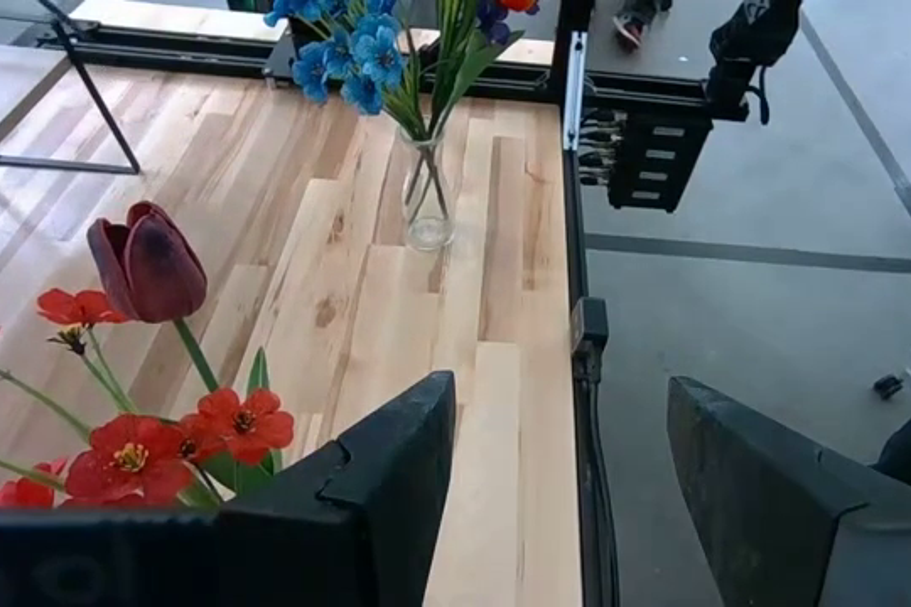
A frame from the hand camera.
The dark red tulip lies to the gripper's left.
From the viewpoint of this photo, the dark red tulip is 20.7 cm away.
